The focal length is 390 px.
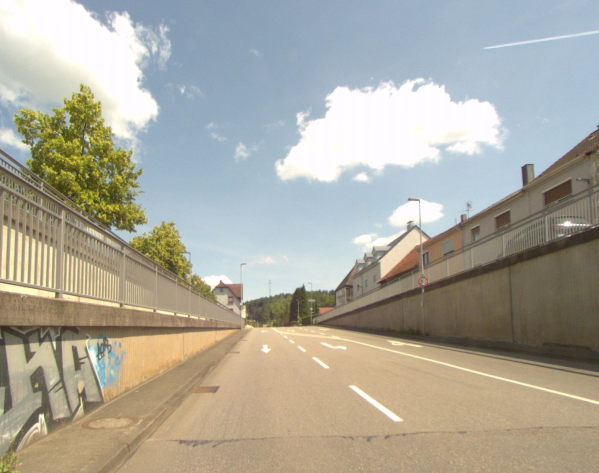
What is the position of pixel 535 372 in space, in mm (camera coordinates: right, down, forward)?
(5979, 3517, 10185)

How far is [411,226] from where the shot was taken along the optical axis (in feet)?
188

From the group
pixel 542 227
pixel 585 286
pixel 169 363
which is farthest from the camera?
pixel 542 227

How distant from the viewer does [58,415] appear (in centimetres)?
439

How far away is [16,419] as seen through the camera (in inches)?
141

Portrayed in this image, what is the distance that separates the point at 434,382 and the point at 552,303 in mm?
7530

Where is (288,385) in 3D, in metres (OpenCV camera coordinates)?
(-0.28, 3.59, 9.05)

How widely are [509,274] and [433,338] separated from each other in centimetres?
633

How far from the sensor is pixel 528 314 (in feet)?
50.1

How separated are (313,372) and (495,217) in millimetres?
25170

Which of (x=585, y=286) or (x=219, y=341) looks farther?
(x=219, y=341)

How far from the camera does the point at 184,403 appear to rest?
7.07m

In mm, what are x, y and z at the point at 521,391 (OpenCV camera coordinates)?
(4282, 3035, 7652)

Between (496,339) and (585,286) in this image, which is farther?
(496,339)

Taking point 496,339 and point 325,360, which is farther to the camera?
point 496,339

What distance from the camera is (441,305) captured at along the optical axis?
22280 mm

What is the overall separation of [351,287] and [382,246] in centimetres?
1547

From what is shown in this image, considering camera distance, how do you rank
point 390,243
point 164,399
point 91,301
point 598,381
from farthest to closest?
point 390,243, point 598,381, point 164,399, point 91,301

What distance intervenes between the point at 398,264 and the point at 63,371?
52.6 m

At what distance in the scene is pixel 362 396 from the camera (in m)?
7.68

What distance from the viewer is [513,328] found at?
16.0 metres

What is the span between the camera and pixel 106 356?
6.09m

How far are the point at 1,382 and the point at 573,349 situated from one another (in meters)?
15.3
